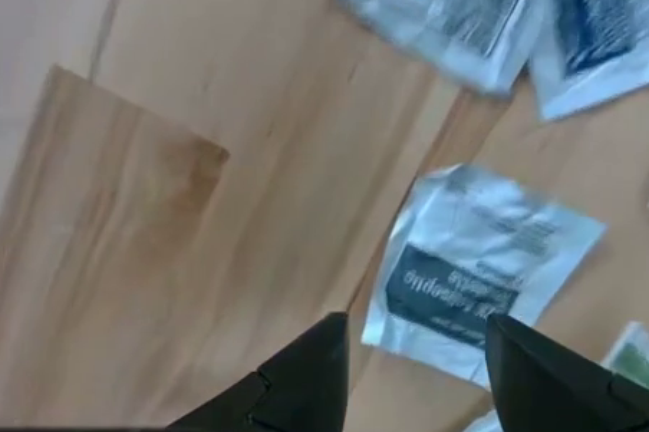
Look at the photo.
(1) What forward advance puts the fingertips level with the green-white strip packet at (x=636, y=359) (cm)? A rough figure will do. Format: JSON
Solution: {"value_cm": 2}
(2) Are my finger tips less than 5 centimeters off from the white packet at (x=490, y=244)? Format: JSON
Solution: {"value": true}
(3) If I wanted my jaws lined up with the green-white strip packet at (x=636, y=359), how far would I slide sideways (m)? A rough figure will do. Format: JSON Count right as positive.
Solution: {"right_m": 0.07}
